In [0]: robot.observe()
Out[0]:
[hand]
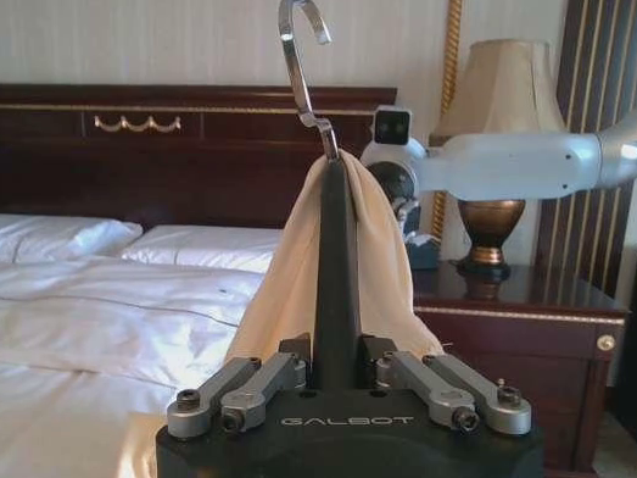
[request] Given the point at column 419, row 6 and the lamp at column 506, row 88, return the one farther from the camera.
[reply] the point at column 419, row 6
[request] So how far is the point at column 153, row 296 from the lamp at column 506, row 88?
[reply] 1.13 metres
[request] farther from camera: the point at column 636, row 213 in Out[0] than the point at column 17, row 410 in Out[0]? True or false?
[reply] true
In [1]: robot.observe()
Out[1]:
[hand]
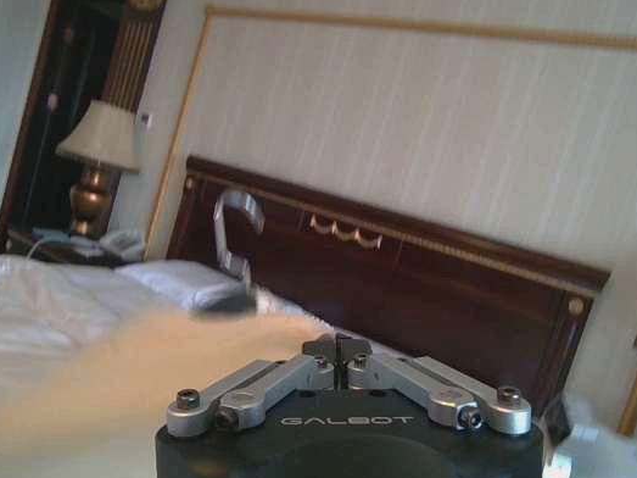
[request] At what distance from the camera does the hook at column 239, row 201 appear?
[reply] 2.35 metres
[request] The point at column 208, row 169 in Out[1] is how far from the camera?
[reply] 2.45 metres
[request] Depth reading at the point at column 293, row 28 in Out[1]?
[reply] 2.35 metres
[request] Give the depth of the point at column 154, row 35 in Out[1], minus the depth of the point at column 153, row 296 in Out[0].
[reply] 1.74 metres
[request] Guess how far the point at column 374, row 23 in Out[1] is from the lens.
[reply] 2.14 metres
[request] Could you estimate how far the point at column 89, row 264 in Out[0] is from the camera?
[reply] 1.26 metres
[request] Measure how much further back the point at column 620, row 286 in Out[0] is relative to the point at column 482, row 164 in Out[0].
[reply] 1.19 metres
